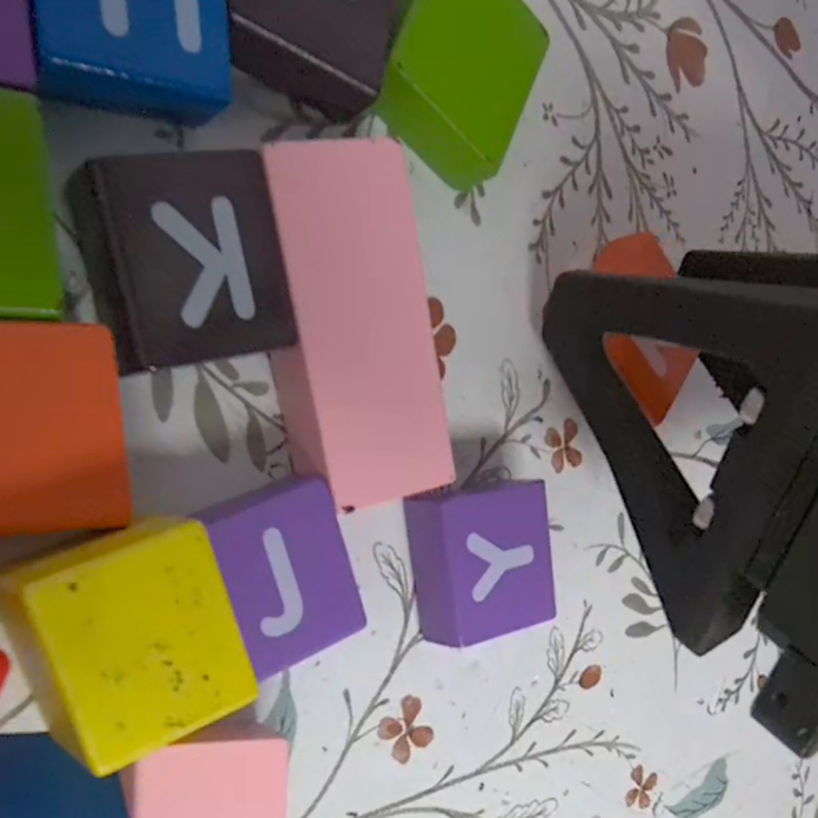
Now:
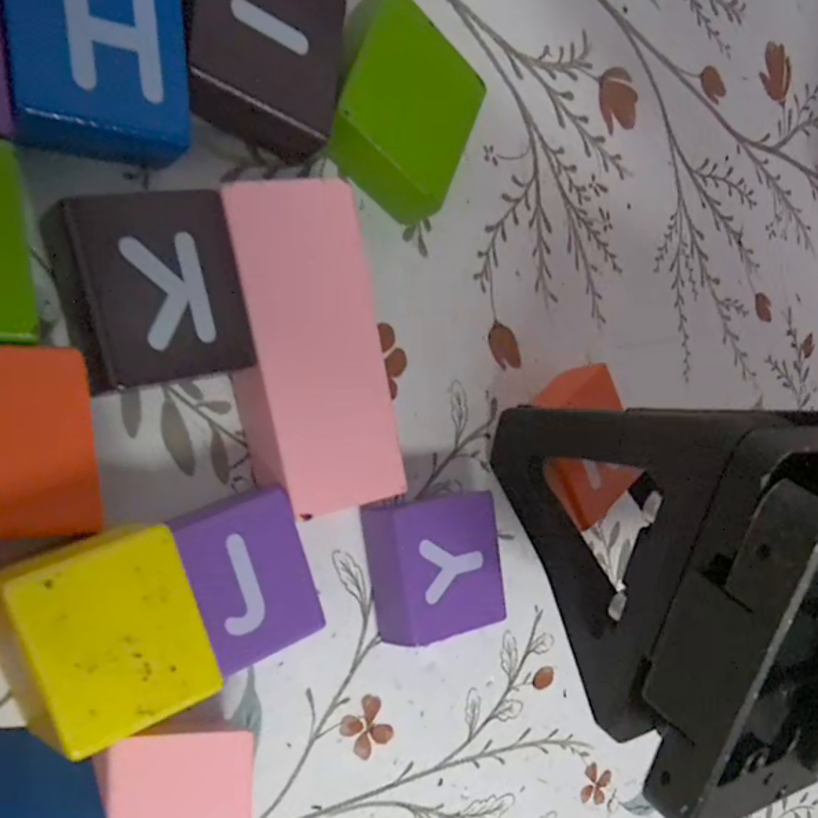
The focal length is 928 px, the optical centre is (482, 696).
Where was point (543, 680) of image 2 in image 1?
[589, 680]
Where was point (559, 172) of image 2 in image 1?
[622, 133]
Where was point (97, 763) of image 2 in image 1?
[123, 777]
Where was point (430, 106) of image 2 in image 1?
[488, 58]
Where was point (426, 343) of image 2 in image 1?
[477, 319]
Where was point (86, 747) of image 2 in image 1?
[111, 762]
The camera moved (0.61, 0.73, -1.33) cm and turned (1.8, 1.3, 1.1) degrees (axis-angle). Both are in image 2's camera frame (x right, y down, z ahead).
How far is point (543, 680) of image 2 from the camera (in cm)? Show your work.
Same point in image 1: (589, 680)
Lens distortion: small
Corrected for the turn = (589, 680) rotated by (-1.8, -1.3, -1.1) degrees = (568, 707)
Parallax in y = 707 - 680 = 27 px
Pixels from centre = 707 - 696 = 11 px
Depth = (focal length * move down - pixels from centre * move ahead) / parallax = (928 * 0.73 - 11 * (-1.33)) / 27 = (677.44 - (-14.63)) / 27 = 692.07 / 27 = 25.6 cm
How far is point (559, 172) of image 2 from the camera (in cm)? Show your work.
Same point in image 1: (622, 133)
Lens distortion: small, but non-square pixels can throw off triangulation
Estimated depth ~ 23.8 cm
